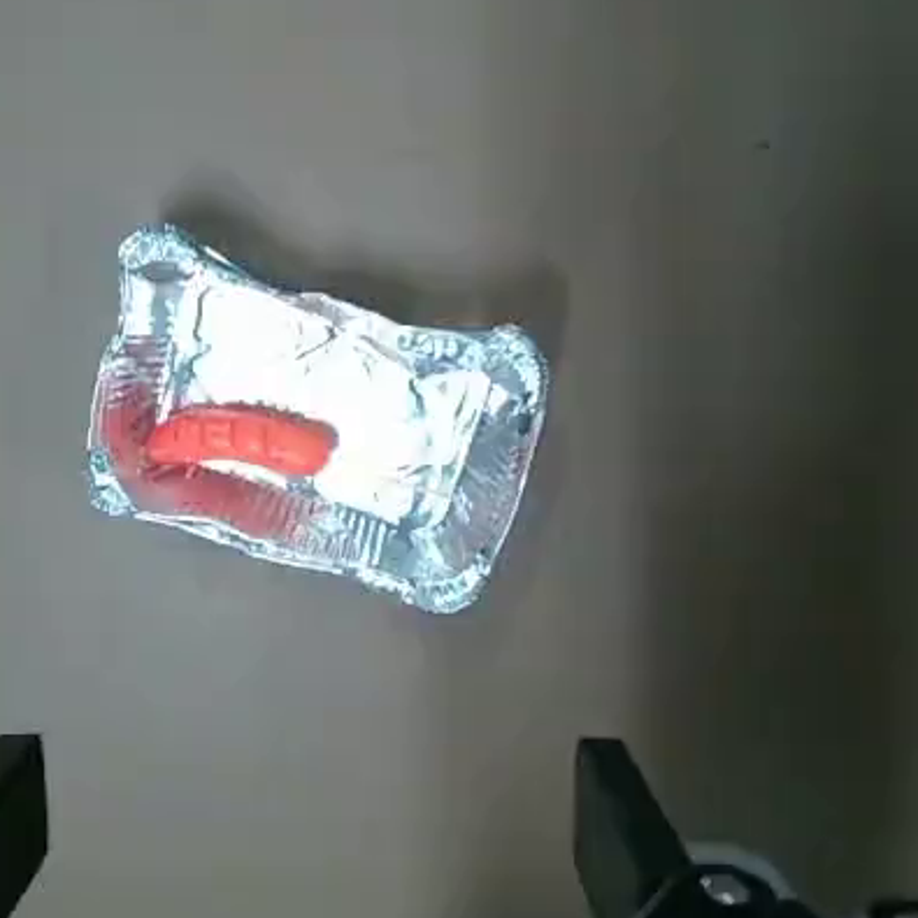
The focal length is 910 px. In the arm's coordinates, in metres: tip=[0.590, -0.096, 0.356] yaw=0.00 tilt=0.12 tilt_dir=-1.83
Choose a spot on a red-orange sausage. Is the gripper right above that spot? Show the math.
Red-orange sausage: pixel (228, 442)
Spot straight below the gripper: (378, 402)
Gap right in the image ≈ -0.082 m
Gap up in the image ≈ -0.022 m
Image right, in the arm's axes = (cos(yaw), sin(yaw)) = (cos(0.00), sin(0.00)) = (1.000, 0.000)
Image up, in the arm's axes = (-sin(yaw), cos(yaw)) = (0.000, 1.000)
Move = gap right × image right + gap up × image up = -0.082 × (1.000, 0.000) + (-0.022) × (0.000, 1.000) = (-0.082, -0.022) m
Target = tip + move = (0.590, -0.096) + (-0.082, -0.022) = (0.508, -0.118) m
Distance to move = √((-0.082)² + (-0.022)²) = 0.085 m
Lined up (within 0.02 m)? 0.085 ≥ 0.02, so no
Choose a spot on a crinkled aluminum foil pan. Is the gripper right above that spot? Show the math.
Crinkled aluminum foil pan: pixel (405, 391)
Spot straight below the gripper: (378, 402)
Gap right in the image ≈ 0.015 m
Gap up in the image ≈ 0.008 m
Image right, in the arm's axes = (cos(yaw), sin(yaw)) = (cos(0.00), sin(0.00)) = (1.000, 0.000)
Image up, in the arm's axes = (-sin(yaw), cos(yaw)) = (0.000, 1.000)
Move = gap right × image right + gap up × image up = 0.015 × (1.000, 0.000) + 0.008 × (0.000, 1.000) = (0.015, 0.008) m
Target = tip + move = (0.590, -0.096) + (0.015, 0.008) = (0.605, -0.088) m
Distance to move = √(0.015² + 0.008²) = 0.017 m
Lined up (within 0.02 m)? 0.017 < 0.02, so yes
